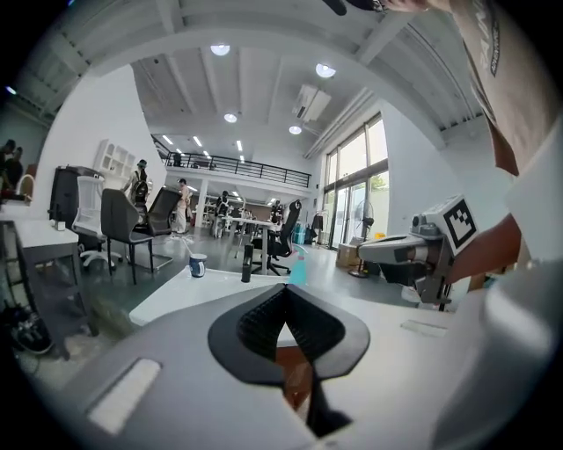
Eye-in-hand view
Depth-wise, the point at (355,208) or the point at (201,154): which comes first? the point at (355,208)
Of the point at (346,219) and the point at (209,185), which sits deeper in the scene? the point at (209,185)
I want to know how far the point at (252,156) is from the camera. 6.19 metres
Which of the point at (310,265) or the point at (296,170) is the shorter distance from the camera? the point at (310,265)
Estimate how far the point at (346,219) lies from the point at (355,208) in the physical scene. 0.52 metres
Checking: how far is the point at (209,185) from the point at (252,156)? 2.61 metres
